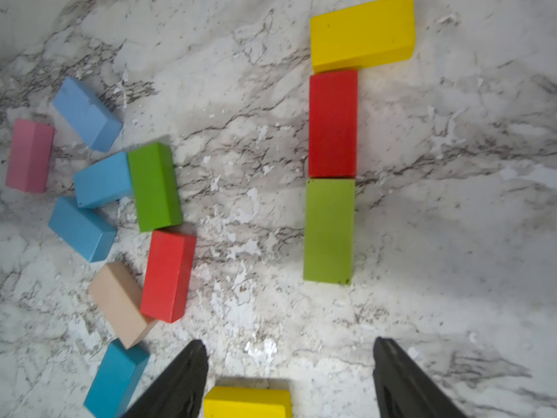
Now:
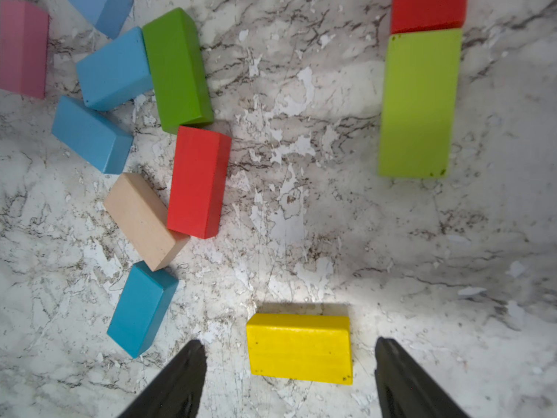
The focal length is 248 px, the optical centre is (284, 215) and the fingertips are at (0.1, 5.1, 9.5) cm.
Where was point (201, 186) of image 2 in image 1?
[170, 278]
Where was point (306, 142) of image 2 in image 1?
[254, 244]
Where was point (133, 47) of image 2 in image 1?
[120, 166]
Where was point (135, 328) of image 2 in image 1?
[108, 399]
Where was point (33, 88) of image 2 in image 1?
[35, 187]
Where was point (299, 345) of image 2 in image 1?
out of view
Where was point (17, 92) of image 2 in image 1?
[22, 189]
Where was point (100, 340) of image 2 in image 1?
[77, 409]
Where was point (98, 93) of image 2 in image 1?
[89, 198]
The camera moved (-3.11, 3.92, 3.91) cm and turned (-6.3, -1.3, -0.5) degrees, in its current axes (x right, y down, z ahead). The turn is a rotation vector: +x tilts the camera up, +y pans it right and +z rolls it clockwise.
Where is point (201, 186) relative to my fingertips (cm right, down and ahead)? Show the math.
In image 1: (170, 278)
Lens distortion: small, but non-square pixels can throw off triangulation
Estimated depth ~ 14.8 cm
Right of the camera = (x - centre x) * depth / focal length = (201 - 284) * 14.8 / 248 = -5.0 cm
Down from the camera = (y - centre y) * depth / focal length = (186 - 215) * 14.8 / 248 = -1.7 cm
Offset = (right, down, depth) - fingertips = (-5.0, -1.7, 14.8) - (0.1, 5.1, 9.5) = (-5.1, -6.8, 5.3) cm
Between the fingers? no
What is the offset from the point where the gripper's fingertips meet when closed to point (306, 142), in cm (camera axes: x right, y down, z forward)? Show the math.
In image 1: (254, 244)
Lens distortion: small, but non-square pixels can throw off triangulation
Estimated depth ~ 14.3 cm
Right of the camera ~ 1.3 cm
Down from the camera ~ -3.9 cm
Offset = (right, down, depth) - fingertips = (1.3, -3.9, 14.3) - (0.1, 5.1, 9.5) = (1.2, -9.0, 4.8) cm
Between the fingers? no
